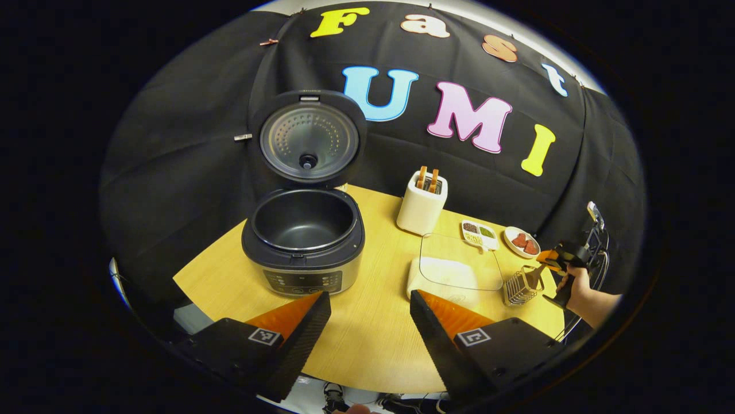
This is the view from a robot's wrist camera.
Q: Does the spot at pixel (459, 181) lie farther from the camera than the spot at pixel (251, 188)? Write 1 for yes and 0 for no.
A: 0
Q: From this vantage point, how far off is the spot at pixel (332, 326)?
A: 0.285 m.
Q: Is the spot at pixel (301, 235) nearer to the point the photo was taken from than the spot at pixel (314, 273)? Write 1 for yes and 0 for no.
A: 0
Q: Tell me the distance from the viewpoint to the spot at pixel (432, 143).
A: Roughly 0.671 m.
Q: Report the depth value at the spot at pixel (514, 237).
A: Approximately 0.619 m.
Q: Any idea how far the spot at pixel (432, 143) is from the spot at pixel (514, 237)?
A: I get 0.591 m.
